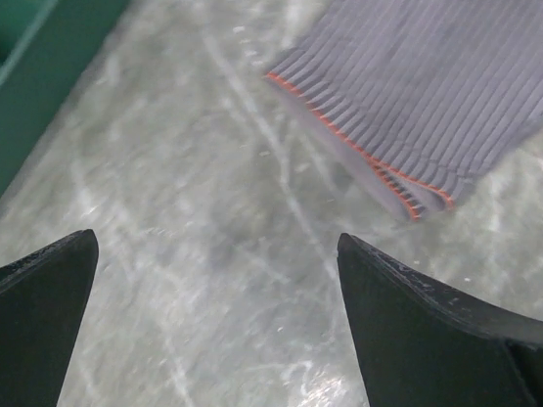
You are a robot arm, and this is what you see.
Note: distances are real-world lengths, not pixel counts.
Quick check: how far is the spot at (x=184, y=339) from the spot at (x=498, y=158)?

25.6cm.

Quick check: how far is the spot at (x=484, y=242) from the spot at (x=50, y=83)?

31.9cm.

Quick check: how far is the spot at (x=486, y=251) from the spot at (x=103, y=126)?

29.1cm.

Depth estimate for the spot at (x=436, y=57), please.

30.8cm.

